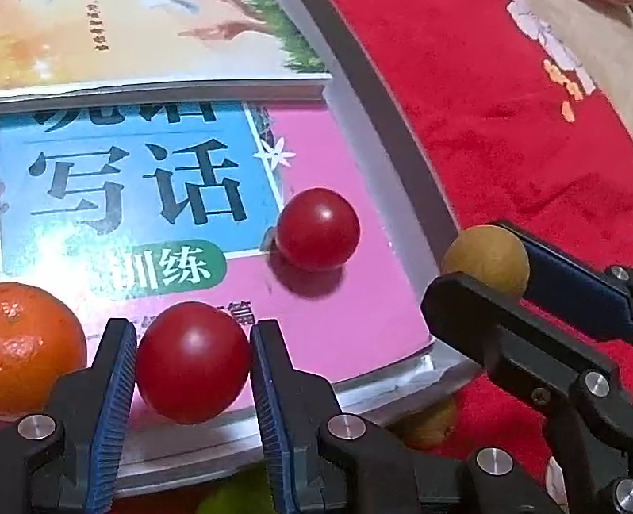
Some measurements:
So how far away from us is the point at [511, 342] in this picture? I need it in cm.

roughly 10.7cm

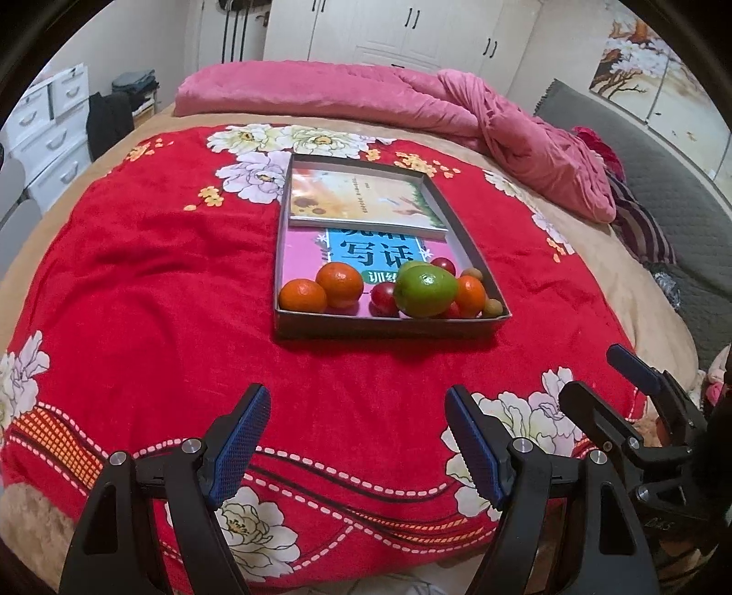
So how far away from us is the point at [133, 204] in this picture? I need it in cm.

roughly 26.3cm

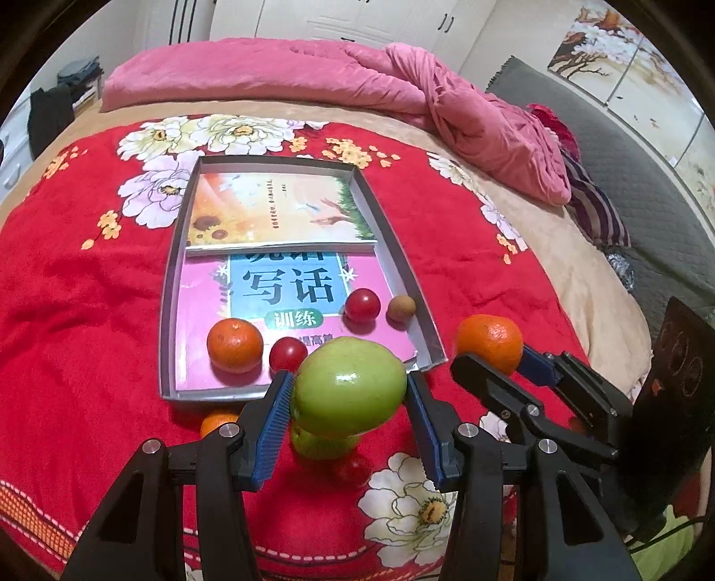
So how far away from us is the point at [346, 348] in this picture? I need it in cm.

roughly 10.6cm

